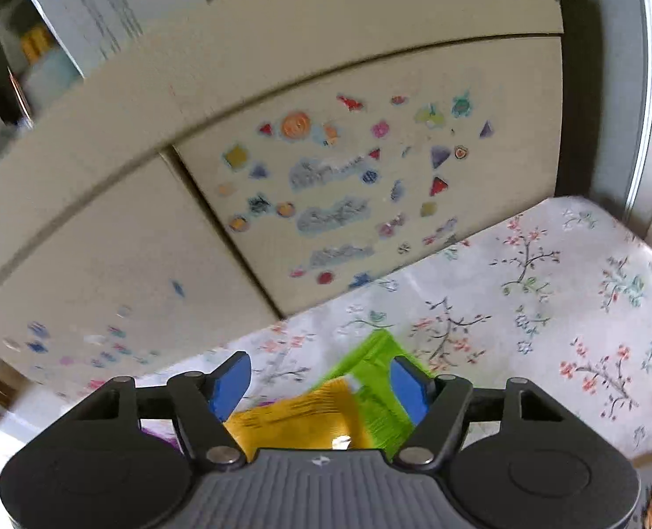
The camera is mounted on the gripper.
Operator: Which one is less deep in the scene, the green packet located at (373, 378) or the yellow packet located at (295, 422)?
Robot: The yellow packet is in front.
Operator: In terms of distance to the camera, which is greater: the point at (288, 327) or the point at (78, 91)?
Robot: The point at (288, 327), I'd say.
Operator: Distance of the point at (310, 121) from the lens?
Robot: I'd say 15.8 cm.
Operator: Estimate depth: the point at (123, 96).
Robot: Depth: 12.0 cm.
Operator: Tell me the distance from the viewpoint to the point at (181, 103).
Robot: It's 13.3 cm away.
